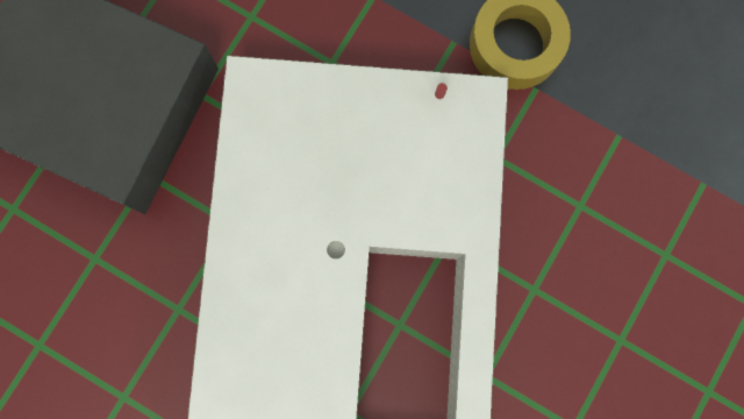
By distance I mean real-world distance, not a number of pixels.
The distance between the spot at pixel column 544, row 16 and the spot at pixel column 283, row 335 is 22 cm.
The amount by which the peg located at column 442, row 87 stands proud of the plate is 1 cm.
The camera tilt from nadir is 8 degrees.
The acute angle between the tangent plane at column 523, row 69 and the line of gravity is 90 degrees.
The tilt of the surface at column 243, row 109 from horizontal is 0 degrees.
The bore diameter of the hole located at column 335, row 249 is 1 cm.
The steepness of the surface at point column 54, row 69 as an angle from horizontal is 0 degrees.
